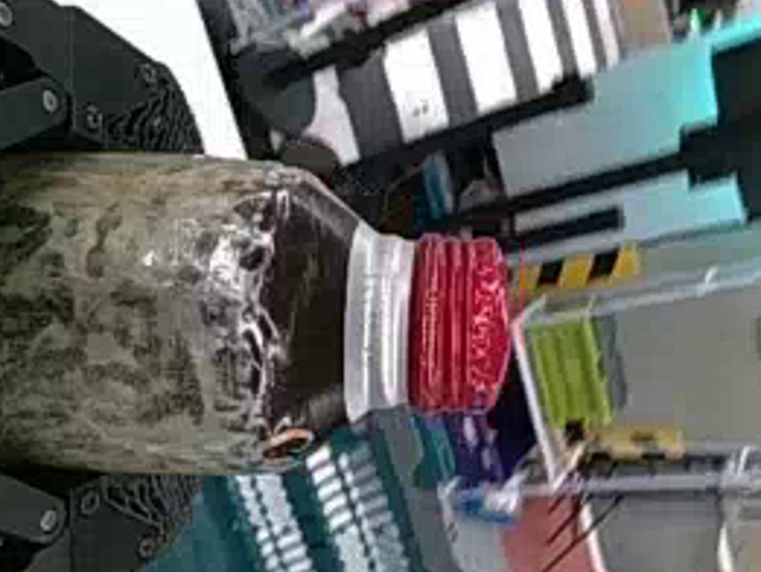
The physical width of the red cap at 462,319 comes out to 2.3 cm.
The physical length of the red cap at 462,319 comes to roughly 3.9 cm.
In the depth comparison of the bottle at 173,319 and the red cap at 462,319, the closer one is the bottle.
